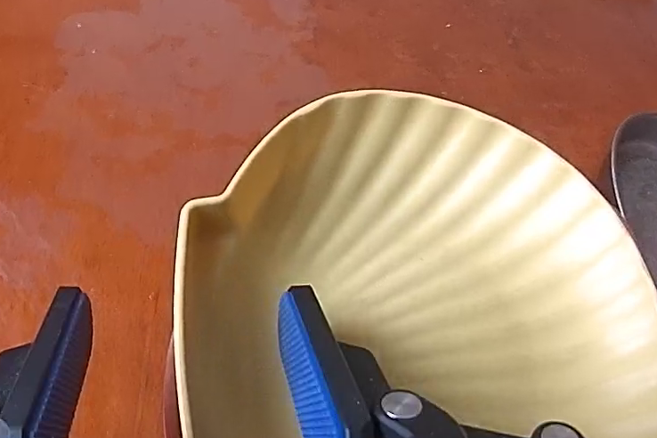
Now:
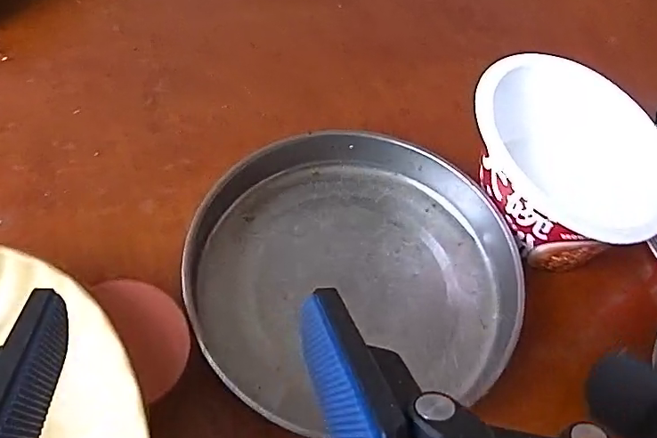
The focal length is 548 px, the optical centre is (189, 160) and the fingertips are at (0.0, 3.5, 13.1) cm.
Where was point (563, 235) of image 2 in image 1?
out of view
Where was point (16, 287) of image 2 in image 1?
[506, 163]
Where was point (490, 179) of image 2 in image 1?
out of view
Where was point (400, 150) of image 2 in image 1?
out of view
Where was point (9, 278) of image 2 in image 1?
[499, 153]
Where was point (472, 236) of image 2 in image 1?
out of view
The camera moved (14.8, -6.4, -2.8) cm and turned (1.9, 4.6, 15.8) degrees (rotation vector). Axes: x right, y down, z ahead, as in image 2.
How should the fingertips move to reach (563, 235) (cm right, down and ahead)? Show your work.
Same point in image 1: out of view, so can't triangulate
Estimated depth: about 17.9 cm
Right of the camera: about 14.8 cm
Down from the camera: about 3.0 cm
Offset = (right, down, depth) - fingertips = (14.8, 3.0, 17.9) - (0.0, 3.5, 13.1) = (14.8, -0.5, 4.8) cm
Would closing now pinch that exact spot? no
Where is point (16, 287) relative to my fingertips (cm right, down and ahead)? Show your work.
Same point in image 1: (506, 163)
Lens distortion: too large to triangulate
Estimated depth: about 18.7 cm
Right of the camera: about -6.2 cm
Down from the camera: about 4.6 cm
Offset = (right, down, depth) - fingertips = (-6.2, 4.6, 18.7) - (0.0, 3.5, 13.1) = (-6.2, 1.1, 5.6) cm
Would closing now pinch that exact spot? no
